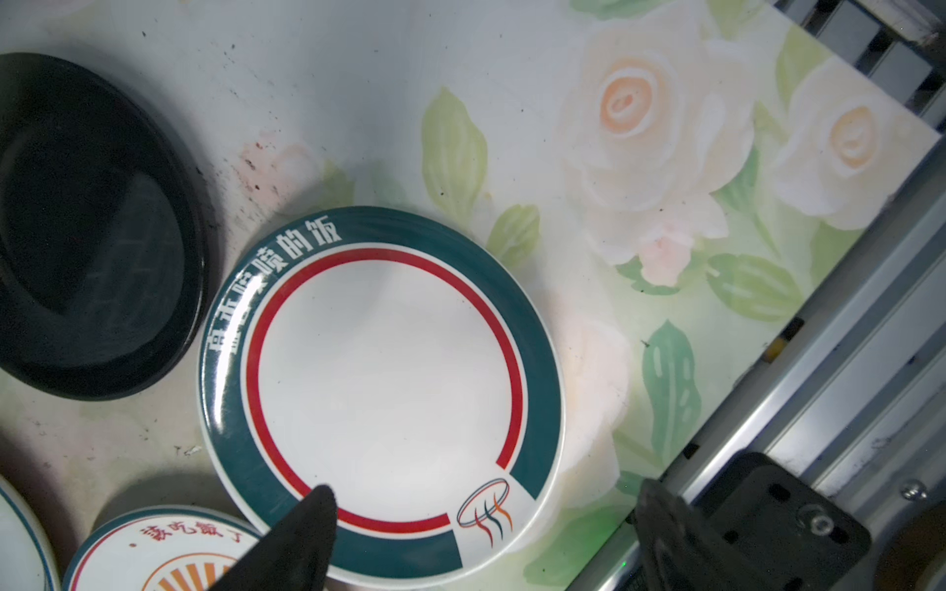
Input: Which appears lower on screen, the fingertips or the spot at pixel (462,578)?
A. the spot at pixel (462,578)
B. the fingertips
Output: A
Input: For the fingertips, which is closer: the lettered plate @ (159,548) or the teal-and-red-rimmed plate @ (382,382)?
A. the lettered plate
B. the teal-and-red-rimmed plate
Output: B
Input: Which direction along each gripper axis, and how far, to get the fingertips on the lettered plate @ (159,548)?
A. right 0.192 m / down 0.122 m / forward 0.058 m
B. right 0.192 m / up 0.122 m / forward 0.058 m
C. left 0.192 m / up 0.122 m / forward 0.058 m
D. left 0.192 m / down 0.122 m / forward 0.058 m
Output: D
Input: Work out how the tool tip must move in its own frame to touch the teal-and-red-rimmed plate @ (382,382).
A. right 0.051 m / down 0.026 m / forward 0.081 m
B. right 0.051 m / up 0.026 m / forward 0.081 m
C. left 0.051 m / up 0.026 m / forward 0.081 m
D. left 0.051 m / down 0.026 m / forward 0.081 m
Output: D
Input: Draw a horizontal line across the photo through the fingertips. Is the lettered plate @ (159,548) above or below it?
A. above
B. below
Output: B
